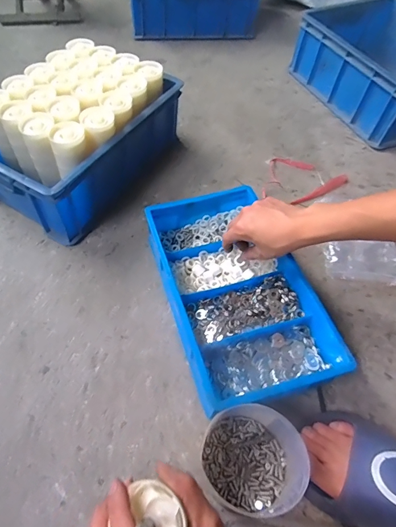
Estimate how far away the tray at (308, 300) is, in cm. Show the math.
Edges: (217, 192), (282, 397)
Physical size ≈ 34.3 cm
Size in pixels = √((282 - 217)² + (397 - 192)²) = 215 px
Focal length ≈ 350 px
Distance = focal length × physical size / size in pixels = 350 × 34.3 / 215 = 55.8 cm
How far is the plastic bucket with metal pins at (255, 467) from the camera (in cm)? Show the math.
Edges: (254, 403), (254, 518)
Physical size ≈ 14.2 cm
Size in pixels = 518 - 403 = 115 px
Distance = focal length × physical size / size in pixels = 350 × 14.2 / 115 = 43.2 cm
